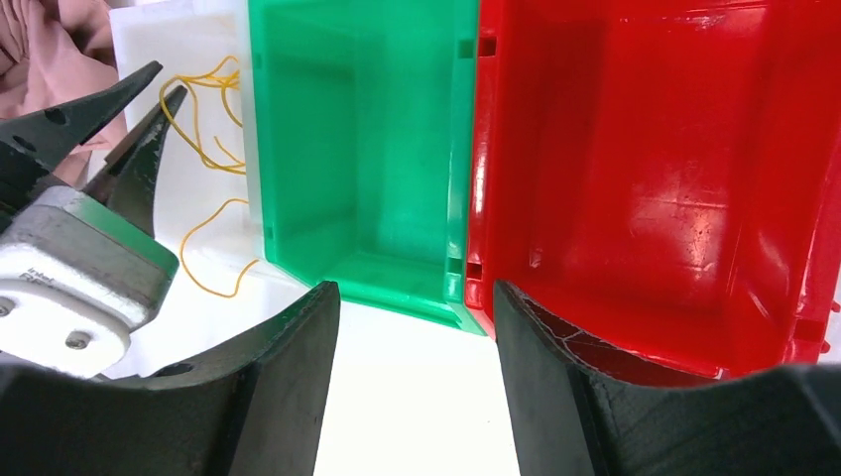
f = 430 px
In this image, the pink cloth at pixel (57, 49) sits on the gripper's left.
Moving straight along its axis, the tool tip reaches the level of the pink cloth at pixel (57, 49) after 27 cm.
